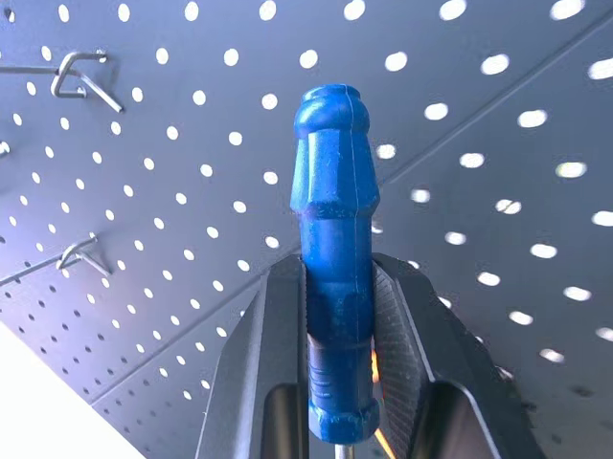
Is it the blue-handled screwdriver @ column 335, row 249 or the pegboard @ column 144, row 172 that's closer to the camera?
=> blue-handled screwdriver
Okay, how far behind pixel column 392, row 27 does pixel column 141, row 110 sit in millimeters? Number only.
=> 48
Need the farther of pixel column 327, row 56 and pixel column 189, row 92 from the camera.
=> pixel column 189, row 92
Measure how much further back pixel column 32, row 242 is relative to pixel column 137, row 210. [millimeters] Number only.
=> 45
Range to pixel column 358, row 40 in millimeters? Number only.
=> 130
